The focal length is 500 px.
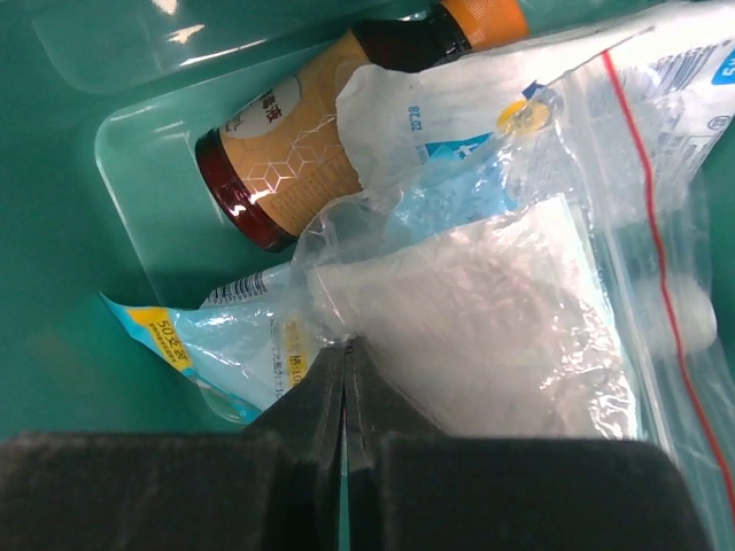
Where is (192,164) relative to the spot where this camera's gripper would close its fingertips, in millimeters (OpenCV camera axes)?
(-59, -62, 35)

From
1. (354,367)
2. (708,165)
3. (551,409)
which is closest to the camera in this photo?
(354,367)

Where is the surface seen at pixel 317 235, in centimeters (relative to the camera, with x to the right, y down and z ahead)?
(-1.4, -1.1, 14.1)

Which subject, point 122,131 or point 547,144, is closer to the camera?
point 547,144

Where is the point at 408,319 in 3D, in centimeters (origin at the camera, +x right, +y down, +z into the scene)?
(1.1, 1.2, 13.5)

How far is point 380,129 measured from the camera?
118mm

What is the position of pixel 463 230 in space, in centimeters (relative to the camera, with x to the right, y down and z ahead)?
(2.4, -1.1, 12.7)

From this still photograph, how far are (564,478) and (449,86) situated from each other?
9.4 cm

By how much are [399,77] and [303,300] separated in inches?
2.54

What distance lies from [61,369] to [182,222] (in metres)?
0.071

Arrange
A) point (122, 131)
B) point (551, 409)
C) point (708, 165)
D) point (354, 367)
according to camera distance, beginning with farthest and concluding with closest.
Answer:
point (122, 131), point (708, 165), point (551, 409), point (354, 367)

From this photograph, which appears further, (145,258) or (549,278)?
(145,258)

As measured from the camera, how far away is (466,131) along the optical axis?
0.385 ft

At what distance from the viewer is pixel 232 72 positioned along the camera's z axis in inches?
6.79

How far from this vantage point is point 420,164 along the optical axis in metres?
0.124

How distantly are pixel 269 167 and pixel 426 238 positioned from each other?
49 millimetres

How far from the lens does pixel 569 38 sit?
0.108 metres

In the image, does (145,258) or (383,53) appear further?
(145,258)

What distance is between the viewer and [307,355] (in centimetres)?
14.2

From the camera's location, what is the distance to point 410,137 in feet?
0.388

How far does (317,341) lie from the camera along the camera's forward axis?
0.460ft

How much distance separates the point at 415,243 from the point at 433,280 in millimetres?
11

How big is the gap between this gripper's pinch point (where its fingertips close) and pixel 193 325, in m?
0.048

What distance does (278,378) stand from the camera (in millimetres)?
151

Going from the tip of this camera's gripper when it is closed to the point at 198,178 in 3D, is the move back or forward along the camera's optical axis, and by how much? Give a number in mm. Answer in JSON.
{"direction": "forward", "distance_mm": 37}

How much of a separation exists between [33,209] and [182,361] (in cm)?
6.5

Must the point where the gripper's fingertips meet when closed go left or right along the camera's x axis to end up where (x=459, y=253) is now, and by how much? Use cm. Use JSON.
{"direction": "right", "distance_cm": 3.0}
